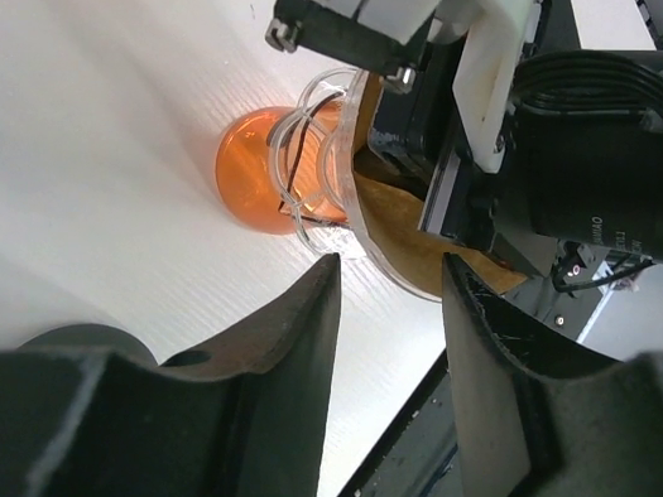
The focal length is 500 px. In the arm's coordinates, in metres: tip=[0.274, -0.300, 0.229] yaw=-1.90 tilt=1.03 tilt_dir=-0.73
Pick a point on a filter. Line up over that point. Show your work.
Filter: at (411, 240)
Spot straight below the gripper: (220, 240)
Offset right in the picture: about 0.025 m
Offset up in the picture: about 0.005 m
Picture right, in the arm's axes = (cos(yaw), sin(yaw)) = (cos(-1.90), sin(-1.90)) = (-0.323, -0.946)
Picture up, in the arm's axes = (-sin(yaw), cos(yaw)) = (0.946, -0.323)
Move = offset right * picture right + offset up * picture up = 0.025 * (-0.323, -0.946) + 0.005 * (0.946, -0.323) = (-0.003, -0.025) m
Goal = tip + move = (0.274, -0.300) + (-0.003, -0.025) = (0.271, -0.325) m
Distance to move = sqrt((-0.003)^2 + (-0.025)^2) = 0.025 m
Lined up before the move (within 0.02 m)? 0.025 >= 0.02, so no
